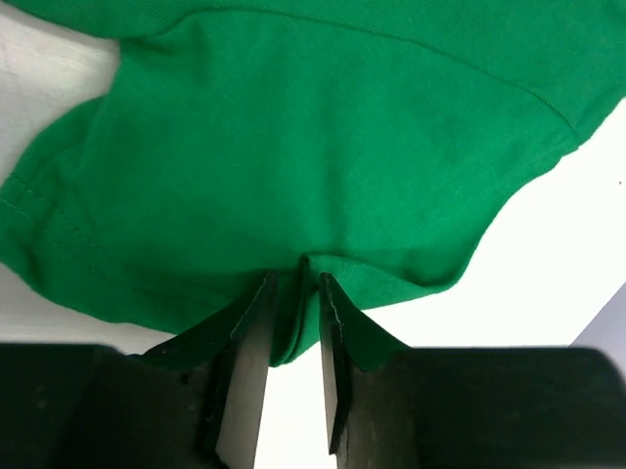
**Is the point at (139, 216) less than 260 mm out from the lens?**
yes

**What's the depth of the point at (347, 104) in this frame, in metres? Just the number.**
0.124

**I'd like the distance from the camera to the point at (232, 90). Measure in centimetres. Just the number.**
10.3

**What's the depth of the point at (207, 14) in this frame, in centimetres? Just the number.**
8.8

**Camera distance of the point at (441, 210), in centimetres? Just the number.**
18.0

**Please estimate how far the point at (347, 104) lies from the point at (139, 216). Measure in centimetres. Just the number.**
7.3

